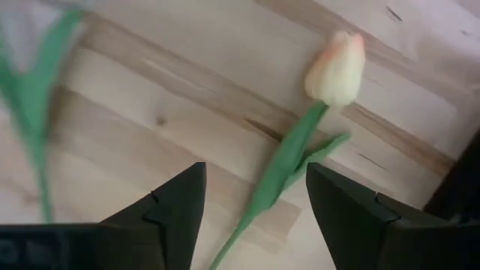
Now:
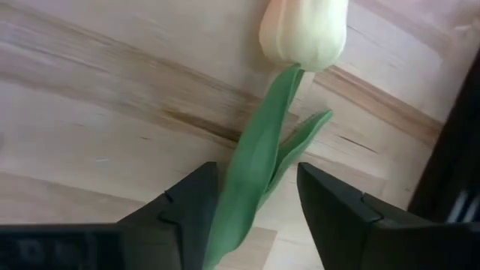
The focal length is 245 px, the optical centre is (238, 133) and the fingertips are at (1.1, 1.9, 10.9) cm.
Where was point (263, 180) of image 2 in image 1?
[290, 169]
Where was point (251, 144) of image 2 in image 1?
[287, 146]
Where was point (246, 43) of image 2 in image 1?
[298, 82]
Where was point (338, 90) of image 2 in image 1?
[359, 121]
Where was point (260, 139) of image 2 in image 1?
[293, 144]
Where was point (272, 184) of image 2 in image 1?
[297, 172]
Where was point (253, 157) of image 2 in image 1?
[289, 151]
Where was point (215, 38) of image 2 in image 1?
[278, 79]
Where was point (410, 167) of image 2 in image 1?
[419, 187]
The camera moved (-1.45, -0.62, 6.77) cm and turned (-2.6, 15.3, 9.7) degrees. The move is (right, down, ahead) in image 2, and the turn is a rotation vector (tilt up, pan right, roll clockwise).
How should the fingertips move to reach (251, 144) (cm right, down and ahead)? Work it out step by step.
Same point in image 1: (287, 146)
Lens distortion: small
Without the rotation = (287, 146) rotated by (2.6, -15.3, -9.7) degrees = (222, 132)
Parallax in x = 222 - 251 = -29 px
Pixels from centre = 222 - 238 = -16 px
Depth = (focal length · move right - pixels from centre · move ahead) / parallax = (245 · (-1.45) - (-16) · 6.77) / (-29) = (-355.25 - (-108.32)) / (-29) = -246.93 / (-29) = 8.5 cm
Right of the camera = (x - centre x) · depth / focal length = (251 - 238) · 8.5 / 245 = 0.5 cm
Down from the camera = (y - centre y) · depth / focal length = (144 - 133) · 8.5 / 245 = 0.4 cm
From the fingertips = (right, down, depth) - fingertips = (0.5, 0.4, 8.5) - (1.1, 1.9, 10.9) = (-0.6, -1.5, -2.4) cm
Between the fingers? no
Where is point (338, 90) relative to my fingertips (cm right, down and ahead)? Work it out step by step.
Same point in image 1: (359, 121)
Lens distortion: small
Without the rotation = (359, 121) rotated by (2.6, -15.3, -9.7) degrees = (282, 98)
Parallax in x = 282 - 338 = -56 px
Pixels from centre = 282 - 238 = 44 px
Depth = (focal length · move right - pixels from centre · move ahead) / parallax = (245 · (-1.45) - 44 · 6.77) / (-56) = (-355.25 - 297.88) / (-56) = -653.13 / (-56) = 11.7 cm
Right of the camera = (x - centre x) · depth / focal length = (338 - 238) · 11.7 / 245 = 4.8 cm
Down from the camera = (y - centre y) · depth / focal length = (90 - 133) · 11.7 / 245 = -2.1 cm
From the fingertips = (right, down, depth) - fingertips = (4.8, -2.1, 11.7) - (1.1, 1.9, 10.9) = (3.7, -4.0, 0.8) cm
Between the fingers? no
